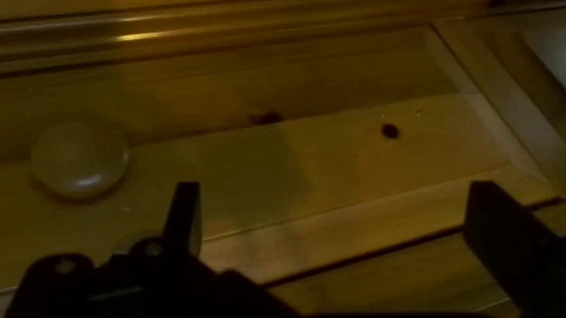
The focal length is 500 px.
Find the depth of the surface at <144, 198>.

238 millimeters

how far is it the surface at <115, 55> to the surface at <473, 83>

238 millimeters

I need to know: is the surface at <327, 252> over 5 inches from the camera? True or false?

true

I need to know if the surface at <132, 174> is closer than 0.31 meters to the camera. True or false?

true

